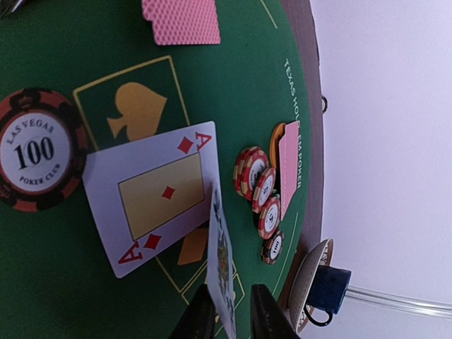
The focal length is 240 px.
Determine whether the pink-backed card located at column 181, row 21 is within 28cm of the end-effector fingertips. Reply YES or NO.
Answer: YES
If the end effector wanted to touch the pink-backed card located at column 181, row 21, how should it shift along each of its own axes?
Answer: left: 2.6cm; up: 11.3cm; forward: 6.2cm
